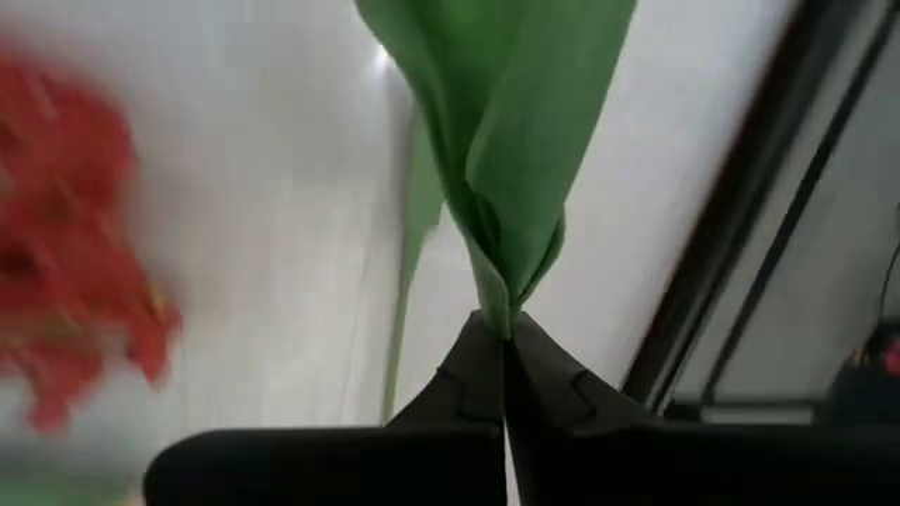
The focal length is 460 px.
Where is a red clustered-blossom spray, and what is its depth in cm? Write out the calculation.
Location: (86, 311)
Edge pixels: (89, 90), (89, 391)
Apparent size = 391 − 90 = 301 px
Real size ≈ 10.7 cm
Depth = focal length × real size / apparent size = 460 × 10.7 / 301 = 16.4 cm
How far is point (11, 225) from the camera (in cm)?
13.7
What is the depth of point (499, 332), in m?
0.091
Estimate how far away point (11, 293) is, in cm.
14.1
